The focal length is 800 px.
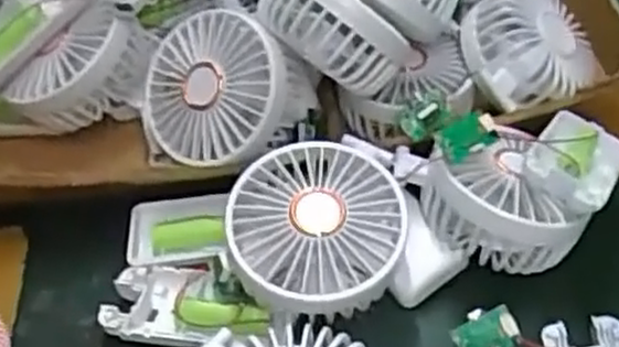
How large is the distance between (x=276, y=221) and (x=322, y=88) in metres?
0.168

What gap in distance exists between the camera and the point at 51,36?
0.490 metres

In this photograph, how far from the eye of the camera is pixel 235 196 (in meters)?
0.398

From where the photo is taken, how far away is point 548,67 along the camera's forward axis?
0.464 metres

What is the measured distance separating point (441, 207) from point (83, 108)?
0.724 ft

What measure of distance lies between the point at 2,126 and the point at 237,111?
17.4 centimetres

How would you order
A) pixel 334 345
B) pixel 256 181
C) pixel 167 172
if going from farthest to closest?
pixel 167 172
pixel 256 181
pixel 334 345

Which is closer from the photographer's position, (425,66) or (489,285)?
(489,285)

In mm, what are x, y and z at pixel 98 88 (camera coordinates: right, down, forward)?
(-121, -50, 474)

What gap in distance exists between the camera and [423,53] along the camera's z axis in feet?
1.659

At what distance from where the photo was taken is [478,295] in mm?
410

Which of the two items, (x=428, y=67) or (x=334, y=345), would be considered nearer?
(x=334, y=345)

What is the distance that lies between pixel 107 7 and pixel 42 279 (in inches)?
6.27

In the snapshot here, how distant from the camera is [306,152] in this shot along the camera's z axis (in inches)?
16.58

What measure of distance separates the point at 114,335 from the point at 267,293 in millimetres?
87

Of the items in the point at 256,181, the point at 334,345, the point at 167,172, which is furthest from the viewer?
the point at 167,172

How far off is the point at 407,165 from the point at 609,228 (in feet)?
0.418

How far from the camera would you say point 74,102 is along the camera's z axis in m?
0.479

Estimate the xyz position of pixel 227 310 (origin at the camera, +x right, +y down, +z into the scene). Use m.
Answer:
(-0.039, 0.066, 0.407)

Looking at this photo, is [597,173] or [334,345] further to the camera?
[597,173]

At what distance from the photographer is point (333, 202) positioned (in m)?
0.396

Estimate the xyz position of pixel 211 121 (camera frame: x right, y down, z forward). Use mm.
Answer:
(-54, -29, 452)

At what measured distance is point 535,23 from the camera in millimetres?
478
